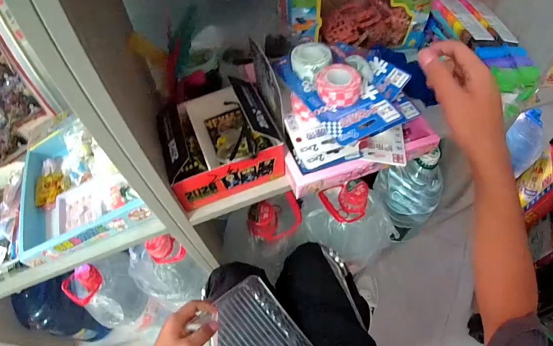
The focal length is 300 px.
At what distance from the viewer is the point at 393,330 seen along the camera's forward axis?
3.166 feet

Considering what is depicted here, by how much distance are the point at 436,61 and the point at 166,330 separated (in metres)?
0.468

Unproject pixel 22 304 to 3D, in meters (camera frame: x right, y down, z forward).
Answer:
(-0.718, 0.338, 0.565)

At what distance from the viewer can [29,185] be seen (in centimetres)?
39.3

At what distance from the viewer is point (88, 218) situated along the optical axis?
37.8 cm

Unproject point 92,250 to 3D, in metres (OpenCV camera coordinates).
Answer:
(-0.271, 0.105, 0.374)

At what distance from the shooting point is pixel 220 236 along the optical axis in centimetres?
81.6

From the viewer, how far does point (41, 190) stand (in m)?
0.408

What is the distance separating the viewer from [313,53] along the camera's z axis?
13.82 inches

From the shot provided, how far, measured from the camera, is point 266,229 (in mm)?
717

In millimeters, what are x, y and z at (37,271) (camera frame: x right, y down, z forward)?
(-384, 143, 355)

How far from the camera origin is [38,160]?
43.0 centimetres

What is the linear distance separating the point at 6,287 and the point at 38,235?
0.113 metres

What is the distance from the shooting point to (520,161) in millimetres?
972

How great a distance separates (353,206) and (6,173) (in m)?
0.772
